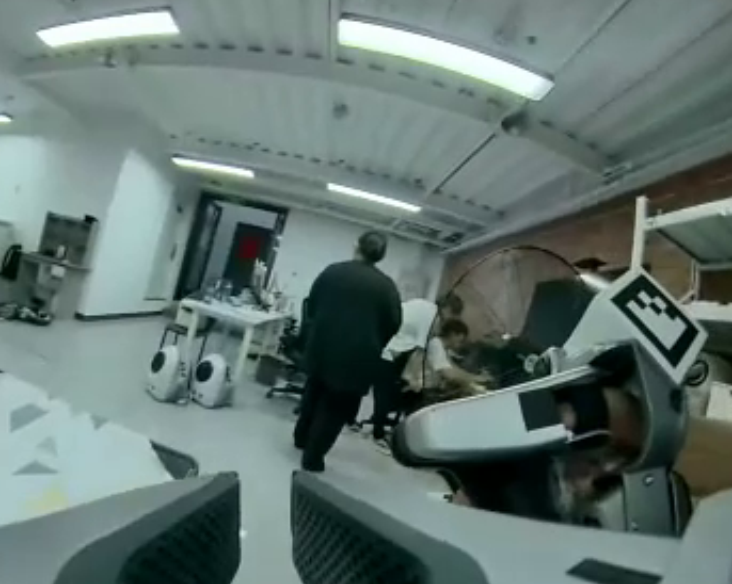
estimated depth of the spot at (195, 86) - 301 centimeters
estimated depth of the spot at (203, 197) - 528 centimeters
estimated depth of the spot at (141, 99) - 322 centimeters
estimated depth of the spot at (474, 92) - 268 centimeters
